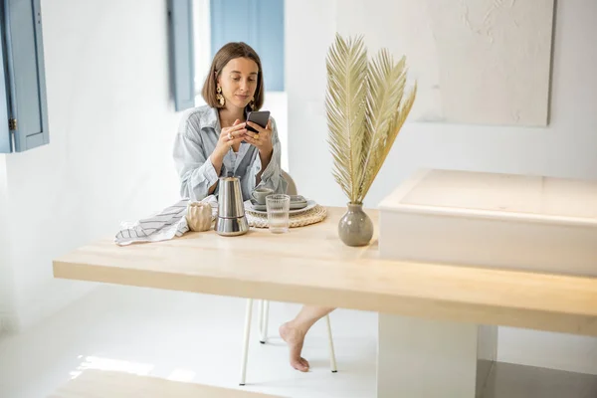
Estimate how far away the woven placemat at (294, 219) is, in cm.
267.6
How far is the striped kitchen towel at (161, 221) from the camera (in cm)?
253.1
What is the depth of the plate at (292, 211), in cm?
273.4
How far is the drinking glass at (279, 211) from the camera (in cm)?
254.5
